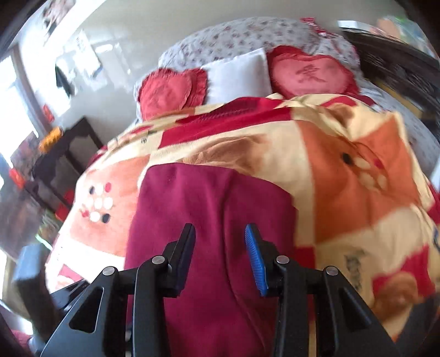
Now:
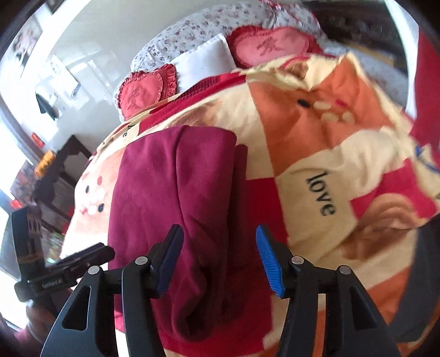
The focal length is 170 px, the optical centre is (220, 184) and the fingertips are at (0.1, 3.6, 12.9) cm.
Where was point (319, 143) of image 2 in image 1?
[363, 218]
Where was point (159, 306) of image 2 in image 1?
out of view
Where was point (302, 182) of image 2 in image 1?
[341, 257]
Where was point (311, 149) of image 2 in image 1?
[354, 224]
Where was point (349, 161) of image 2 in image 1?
[383, 242]
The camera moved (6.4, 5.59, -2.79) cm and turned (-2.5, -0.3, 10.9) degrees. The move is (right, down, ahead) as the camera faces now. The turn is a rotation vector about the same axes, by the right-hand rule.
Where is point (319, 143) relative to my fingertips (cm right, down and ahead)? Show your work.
Same point in image 1: (363, 218)
Lens distortion: too large to triangulate
Depth by eye ≈ 18.6 cm
Right of the camera ≈ 12.7 cm
Down from the camera ≈ -5.3 cm
From the fingertips = (right, down, depth) - fingertips = (12.7, -5.3, 18.6) - (0.1, 3.6, 12.9) = (12.6, -8.9, 5.7) cm
Would the fingertips close on that exact spot? no
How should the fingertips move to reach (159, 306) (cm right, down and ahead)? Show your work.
Same point in image 1: out of view, so can't triangulate
Depth by eye ≈ 12.0 cm
Right of the camera ≈ -5.7 cm
Down from the camera ≈ 11.3 cm
From the fingertips = (right, down, depth) - fingertips = (-5.7, 11.3, 12.0) - (0.1, 3.6, 12.9) = (-5.8, 7.7, -0.9) cm
Would the fingertips close on that exact spot? no
